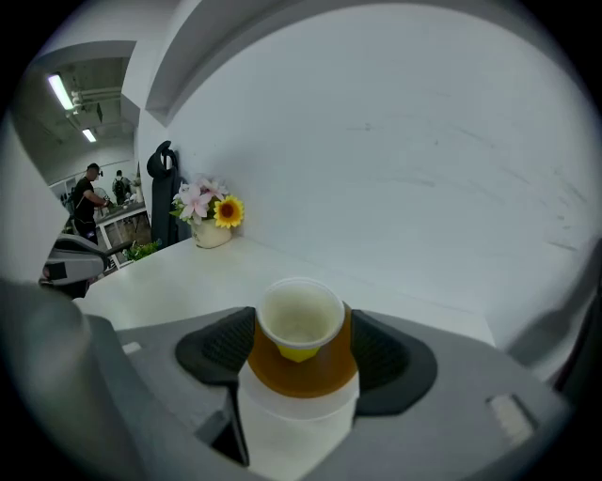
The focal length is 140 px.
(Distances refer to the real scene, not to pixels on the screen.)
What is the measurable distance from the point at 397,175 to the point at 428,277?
0.176 meters

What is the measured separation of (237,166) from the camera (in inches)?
13.14

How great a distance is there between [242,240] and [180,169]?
62.9cm

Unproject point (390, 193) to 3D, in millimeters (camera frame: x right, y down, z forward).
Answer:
(131, -68, 187)

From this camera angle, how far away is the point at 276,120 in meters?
0.234

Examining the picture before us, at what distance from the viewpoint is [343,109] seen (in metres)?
0.172

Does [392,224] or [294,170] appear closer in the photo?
[392,224]

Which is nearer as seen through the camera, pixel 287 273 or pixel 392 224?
pixel 392 224

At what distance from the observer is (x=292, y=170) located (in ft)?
0.850

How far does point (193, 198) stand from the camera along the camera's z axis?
259mm

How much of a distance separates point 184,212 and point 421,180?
1.399 feet

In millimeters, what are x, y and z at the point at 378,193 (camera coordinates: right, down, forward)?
(116, -71, 196)

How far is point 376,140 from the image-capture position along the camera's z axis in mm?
169

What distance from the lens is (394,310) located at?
0.630ft

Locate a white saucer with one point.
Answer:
[296,427]

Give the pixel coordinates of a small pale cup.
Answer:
[299, 320]

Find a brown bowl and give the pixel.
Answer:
(301, 375)

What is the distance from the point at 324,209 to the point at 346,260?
0.106 metres

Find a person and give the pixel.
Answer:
(92, 193)

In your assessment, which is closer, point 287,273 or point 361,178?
point 361,178

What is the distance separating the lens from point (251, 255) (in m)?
0.331
